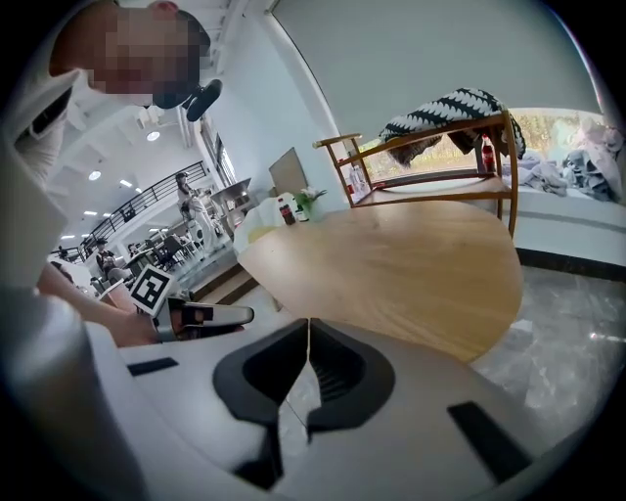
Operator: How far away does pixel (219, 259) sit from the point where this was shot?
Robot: It's about 1733 mm away.
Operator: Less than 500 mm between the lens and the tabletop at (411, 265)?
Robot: yes
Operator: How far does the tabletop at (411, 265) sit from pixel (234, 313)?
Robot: It's about 275 mm.
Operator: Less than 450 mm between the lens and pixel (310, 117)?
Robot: no
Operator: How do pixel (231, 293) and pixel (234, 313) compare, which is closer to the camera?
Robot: Closer: pixel (234, 313)
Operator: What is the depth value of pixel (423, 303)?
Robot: 150 mm.
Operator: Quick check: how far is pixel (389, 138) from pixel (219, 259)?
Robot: Straight line: 2042 mm.
